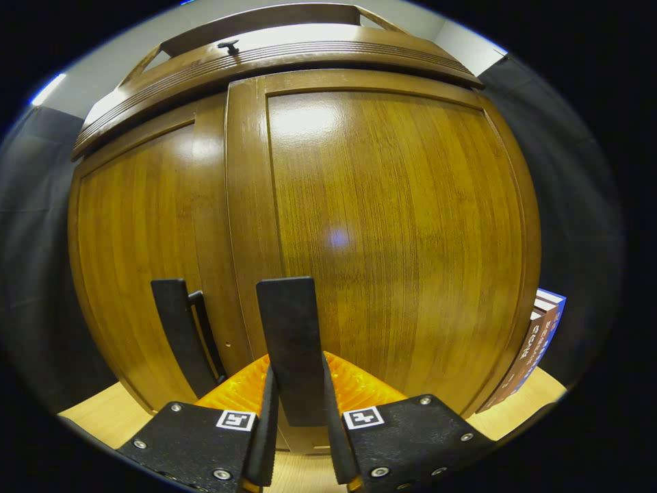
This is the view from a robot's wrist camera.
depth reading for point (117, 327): 6 inches.
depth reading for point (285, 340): 4 inches.
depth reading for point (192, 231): 6 inches.
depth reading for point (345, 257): 6 inches.
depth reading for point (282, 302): 5 inches.
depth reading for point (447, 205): 6 inches.
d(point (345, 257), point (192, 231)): 5 inches.
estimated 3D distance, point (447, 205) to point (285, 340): 6 inches.
